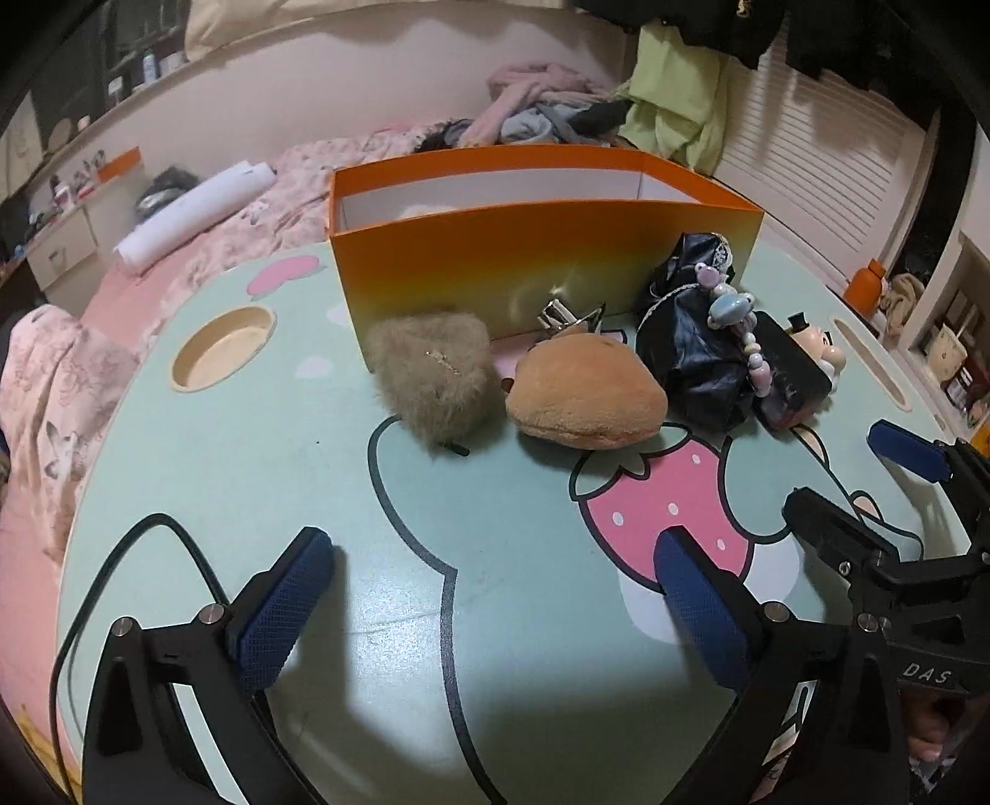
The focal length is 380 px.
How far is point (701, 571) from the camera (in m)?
0.08
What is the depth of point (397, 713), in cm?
8.0
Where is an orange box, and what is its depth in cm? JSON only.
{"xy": [500, 230], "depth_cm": 13.1}
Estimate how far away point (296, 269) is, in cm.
23.6
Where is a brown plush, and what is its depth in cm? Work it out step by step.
Pixel: (582, 389)
Edge pixels: (517, 370), (665, 414)
Span in the image = sqrt((665 - 517)^2 + (414 - 370)^2) = 154 px
Physical span: about 5.1 cm
Depth = focal length * physical span / span in the image = 380 * 5.1 / 154 = 12.6 cm
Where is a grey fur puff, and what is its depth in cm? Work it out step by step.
Pixel: (434, 367)
Edge pixels: (380, 390), (493, 362)
Span in the image = sqrt((493 - 380)^2 + (390 - 362)^2) = 116 px
Physical span: about 4.0 cm
Depth = focal length * physical span / span in the image = 380 * 4.0 / 116 = 13.1 cm
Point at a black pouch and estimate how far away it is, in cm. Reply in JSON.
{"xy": [699, 365], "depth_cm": 12.3}
